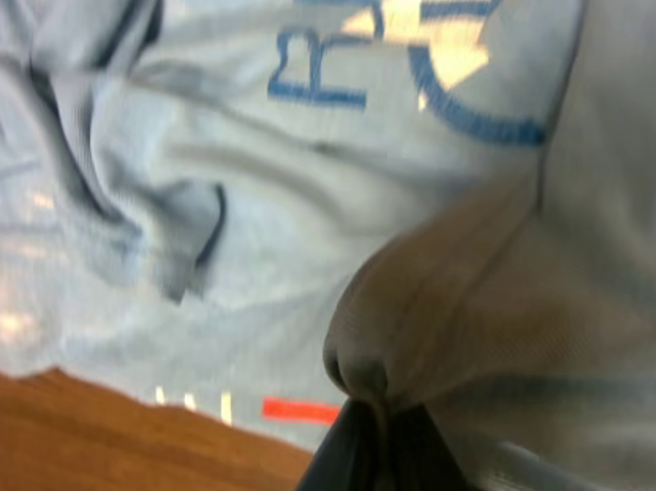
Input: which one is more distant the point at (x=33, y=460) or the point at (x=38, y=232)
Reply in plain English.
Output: The point at (x=33, y=460) is the farther one.
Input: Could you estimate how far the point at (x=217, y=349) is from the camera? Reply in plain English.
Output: 19.6 cm or so.
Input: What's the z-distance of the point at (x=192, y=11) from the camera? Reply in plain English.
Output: That's 19.7 cm.
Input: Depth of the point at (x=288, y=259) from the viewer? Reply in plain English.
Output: I'd say 17.7 cm.
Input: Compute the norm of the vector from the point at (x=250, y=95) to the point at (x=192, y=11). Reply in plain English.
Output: Straight line: 5.5 cm.
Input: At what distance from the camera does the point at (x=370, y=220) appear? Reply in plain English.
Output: That's 16.3 cm.
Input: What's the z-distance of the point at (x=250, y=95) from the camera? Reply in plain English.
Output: Maybe 16.8 cm.
